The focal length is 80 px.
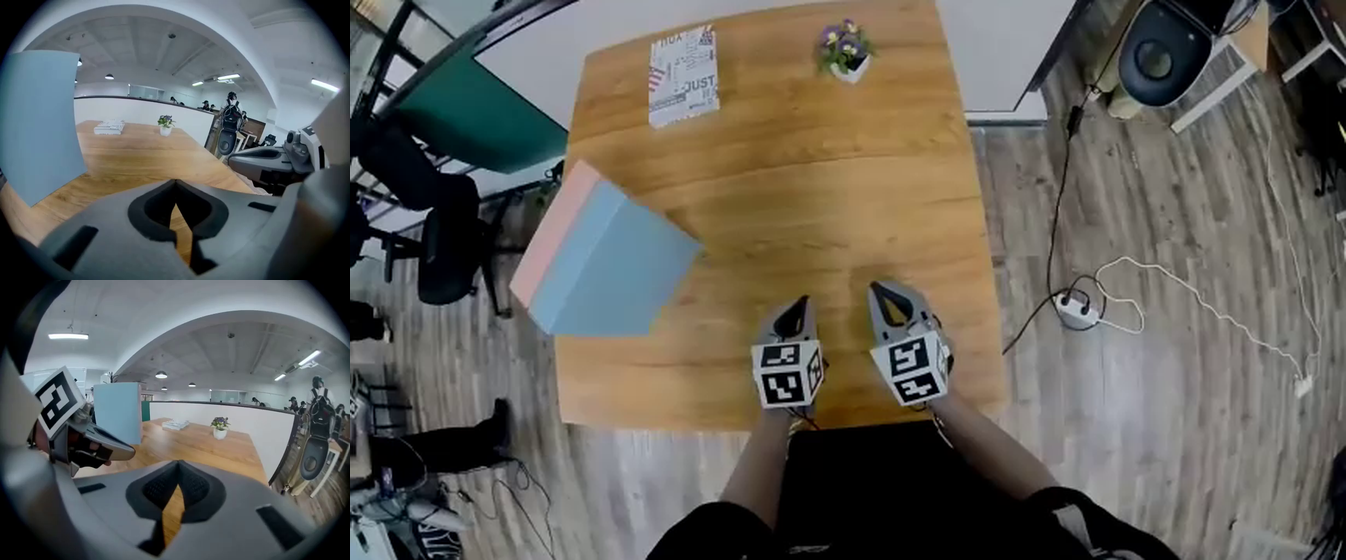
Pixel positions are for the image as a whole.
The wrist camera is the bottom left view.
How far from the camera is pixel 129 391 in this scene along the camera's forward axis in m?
0.365

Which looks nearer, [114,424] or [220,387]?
[114,424]

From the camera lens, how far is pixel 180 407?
0.978 m

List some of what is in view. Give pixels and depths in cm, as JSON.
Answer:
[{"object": "small potted plant", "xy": [220, 426], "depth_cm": 48.6}]

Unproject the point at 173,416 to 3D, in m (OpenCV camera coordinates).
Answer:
(-0.069, -0.040, 1.062)

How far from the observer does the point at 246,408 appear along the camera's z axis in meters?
0.589

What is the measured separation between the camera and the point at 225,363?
3.961 metres

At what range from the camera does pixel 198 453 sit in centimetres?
36.2

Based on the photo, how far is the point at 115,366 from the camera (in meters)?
2.438

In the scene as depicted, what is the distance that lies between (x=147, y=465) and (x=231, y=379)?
6412 millimetres

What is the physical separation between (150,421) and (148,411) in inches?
21.68

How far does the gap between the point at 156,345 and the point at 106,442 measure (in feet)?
6.446

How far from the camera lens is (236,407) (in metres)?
0.639

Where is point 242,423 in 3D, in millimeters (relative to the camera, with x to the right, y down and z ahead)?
(570, 46, 624)

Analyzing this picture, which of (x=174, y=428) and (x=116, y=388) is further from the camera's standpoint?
(x=174, y=428)

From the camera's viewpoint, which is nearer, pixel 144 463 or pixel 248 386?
pixel 144 463

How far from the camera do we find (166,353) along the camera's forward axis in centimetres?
337.5

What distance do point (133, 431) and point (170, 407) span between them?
708mm
